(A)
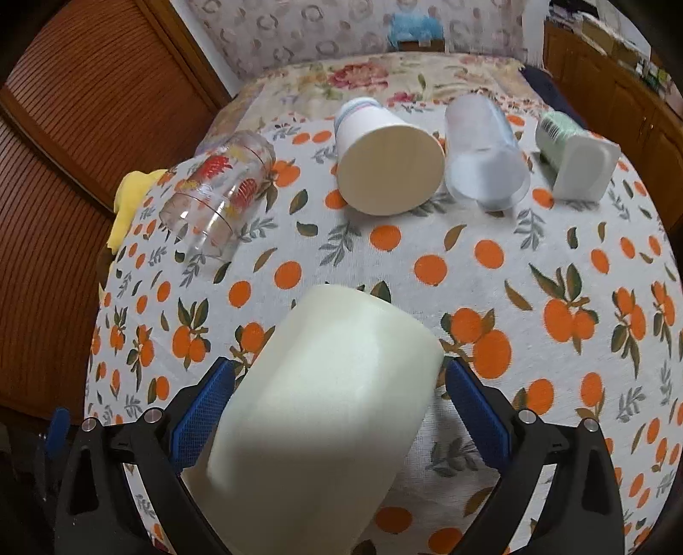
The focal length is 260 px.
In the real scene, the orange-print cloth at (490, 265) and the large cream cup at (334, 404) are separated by 13 cm, point to point.
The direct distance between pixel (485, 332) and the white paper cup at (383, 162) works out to 12 cm.
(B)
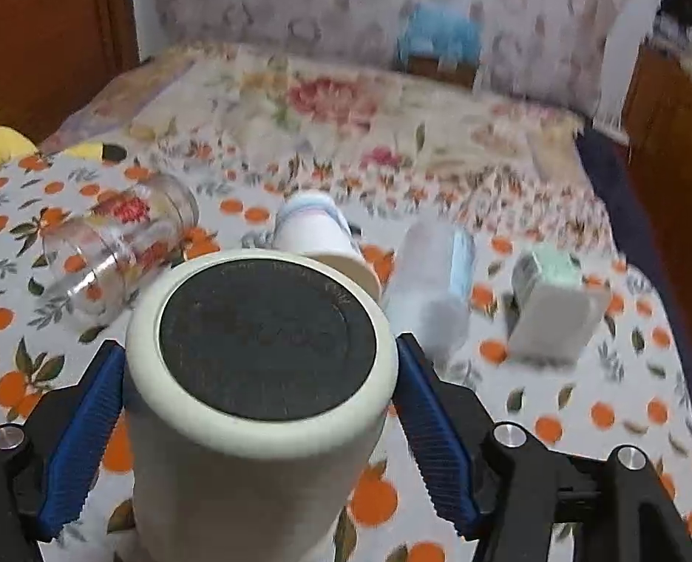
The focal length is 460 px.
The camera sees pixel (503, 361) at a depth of 30 cm.
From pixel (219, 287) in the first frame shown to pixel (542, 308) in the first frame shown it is 23 cm.
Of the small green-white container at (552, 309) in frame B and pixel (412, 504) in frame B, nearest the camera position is pixel (412, 504) in frame B.
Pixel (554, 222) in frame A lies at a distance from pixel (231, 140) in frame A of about 27 cm.
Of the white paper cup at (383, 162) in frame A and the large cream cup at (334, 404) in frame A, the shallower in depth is the large cream cup.
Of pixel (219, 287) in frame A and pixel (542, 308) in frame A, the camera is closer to pixel (542, 308) in frame A.
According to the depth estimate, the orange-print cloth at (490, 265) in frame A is 15 cm from the camera.
